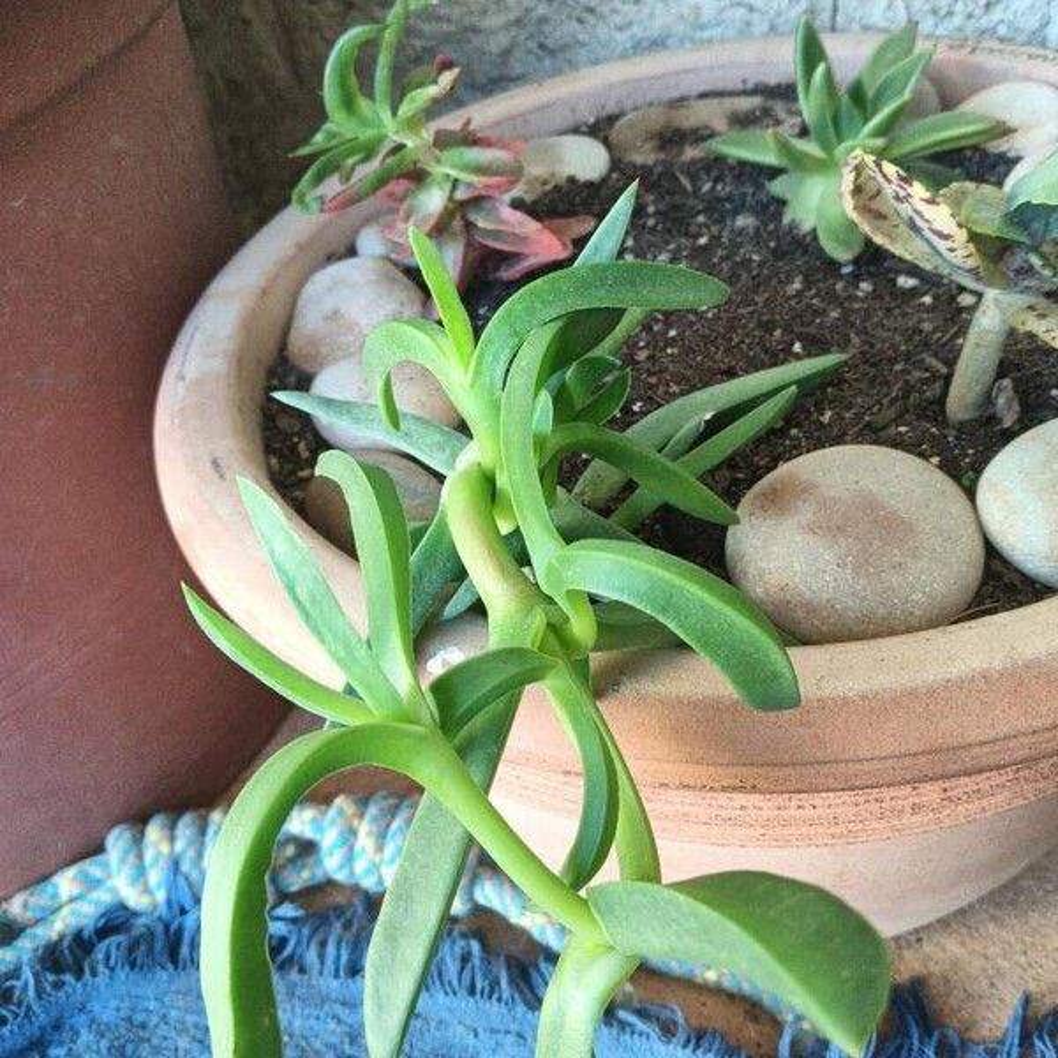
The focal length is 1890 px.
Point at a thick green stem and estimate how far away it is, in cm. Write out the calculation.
Pixel: (485, 545)
Edge pixels: (455, 471), (526, 644)
Apparent size = √((526 - 455)² + (644 - 471)²) = 187 px
Real size ≈ 4.2 cm
Distance from the camera = focal length · real size / apparent size = 1890 · 4.2 / 187 = 42.4 cm
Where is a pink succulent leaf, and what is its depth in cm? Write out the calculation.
Pixel: (536, 245)
Edge pixels: (498, 265), (593, 226)
Apparent size = √((593 - 498)² + (265 - 226)²) = 103 px
Real size ≈ 3.2 cm
Distance from the camera = focal length · real size / apparent size = 1890 · 3.2 / 103 = 58.7 cm
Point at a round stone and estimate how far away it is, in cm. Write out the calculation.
Pixel: (856, 545)
Edge pixels: (727, 543), (983, 545)
Apparent size = √((983 - 727)² + (545 - 543)²) = 256 px
Real size ≈ 6.3 cm
Distance from the camera = focal length · real size / apparent size = 1890 · 6.3 / 256 = 46.5 cm
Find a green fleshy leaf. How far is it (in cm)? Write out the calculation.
Pixel: (700, 409)
Edge pixels: (573, 487), (838, 353)
Apparent size = √((838 - 573)² + (487 - 353)²) = 297 px
Real size ≈ 7.9 cm
Distance from the camera = focal length · real size / apparent size = 1890 · 7.9 / 297 = 50.3 cm
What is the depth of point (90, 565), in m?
0.589
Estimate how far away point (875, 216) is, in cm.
49.3
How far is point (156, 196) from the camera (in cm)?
57.4
